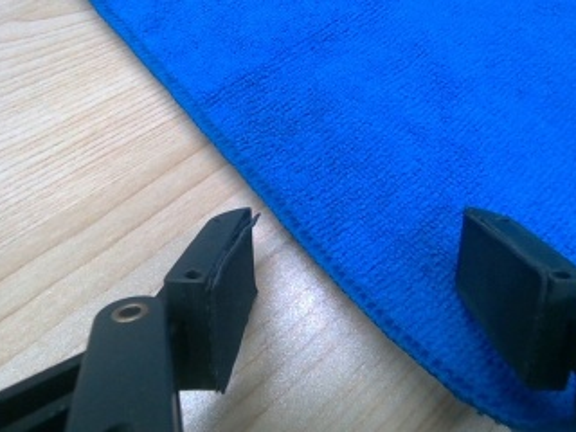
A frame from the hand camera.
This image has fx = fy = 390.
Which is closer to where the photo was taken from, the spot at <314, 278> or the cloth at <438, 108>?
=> the spot at <314, 278>
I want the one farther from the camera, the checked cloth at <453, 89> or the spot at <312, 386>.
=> There isn't a checked cloth in this view.
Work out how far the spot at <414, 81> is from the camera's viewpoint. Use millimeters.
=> 136 mm
